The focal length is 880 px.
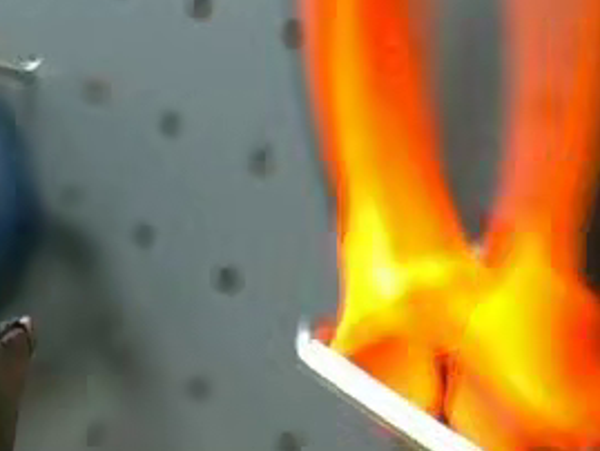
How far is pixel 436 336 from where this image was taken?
0.110 m

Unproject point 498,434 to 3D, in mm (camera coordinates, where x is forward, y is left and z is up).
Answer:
(105, -24, -25)

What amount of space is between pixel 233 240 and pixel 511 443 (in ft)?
0.241

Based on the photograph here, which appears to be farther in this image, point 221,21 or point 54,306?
point 54,306

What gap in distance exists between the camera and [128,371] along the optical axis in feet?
0.594

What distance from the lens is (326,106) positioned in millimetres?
128

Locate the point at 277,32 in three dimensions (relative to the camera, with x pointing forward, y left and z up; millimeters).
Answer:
(155, 4, 33)

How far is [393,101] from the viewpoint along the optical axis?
0.411 ft

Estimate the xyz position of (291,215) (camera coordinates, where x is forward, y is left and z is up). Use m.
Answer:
(0.155, 0.002, 0.002)

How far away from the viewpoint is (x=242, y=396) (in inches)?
6.48

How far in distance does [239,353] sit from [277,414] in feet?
0.044

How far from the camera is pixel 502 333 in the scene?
0.338 ft

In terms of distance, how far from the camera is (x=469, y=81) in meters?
0.136

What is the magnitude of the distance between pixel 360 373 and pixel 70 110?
0.327 ft

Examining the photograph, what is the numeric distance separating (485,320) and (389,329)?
0.56 inches

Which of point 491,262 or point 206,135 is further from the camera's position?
point 206,135

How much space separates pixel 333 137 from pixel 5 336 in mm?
54

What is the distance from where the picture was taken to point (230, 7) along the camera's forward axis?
0.529ft

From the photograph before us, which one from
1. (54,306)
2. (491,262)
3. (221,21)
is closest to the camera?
(491,262)

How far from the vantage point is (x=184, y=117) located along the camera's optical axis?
0.169 meters

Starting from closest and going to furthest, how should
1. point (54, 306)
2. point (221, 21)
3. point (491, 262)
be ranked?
1. point (491, 262)
2. point (221, 21)
3. point (54, 306)

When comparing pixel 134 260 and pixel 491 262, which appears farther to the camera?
pixel 134 260
